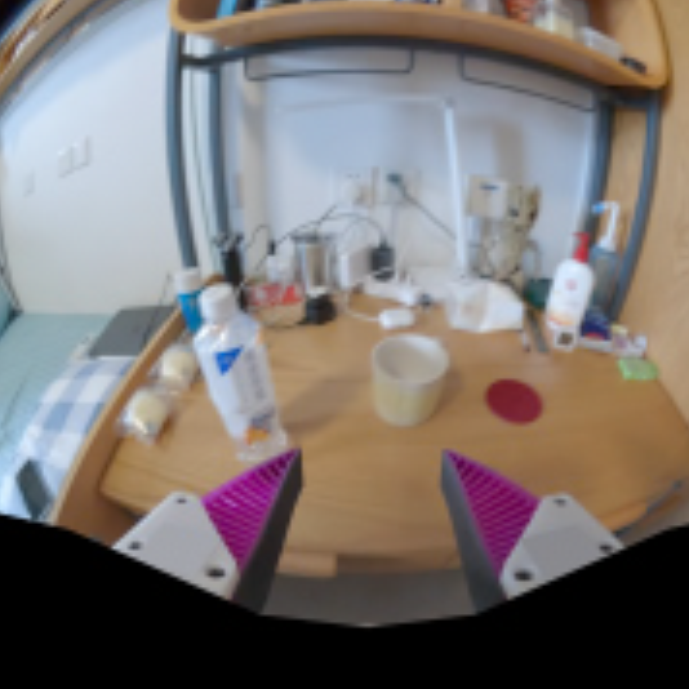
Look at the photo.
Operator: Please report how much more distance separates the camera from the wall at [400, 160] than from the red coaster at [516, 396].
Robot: 15.8 cm more distance.
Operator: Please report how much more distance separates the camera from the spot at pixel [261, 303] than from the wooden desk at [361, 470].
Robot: 29.4 cm more distance.
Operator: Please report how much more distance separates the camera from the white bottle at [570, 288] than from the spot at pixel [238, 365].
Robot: 18.7 cm more distance.
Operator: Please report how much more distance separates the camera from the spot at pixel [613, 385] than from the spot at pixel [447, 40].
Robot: 8.7 cm more distance.
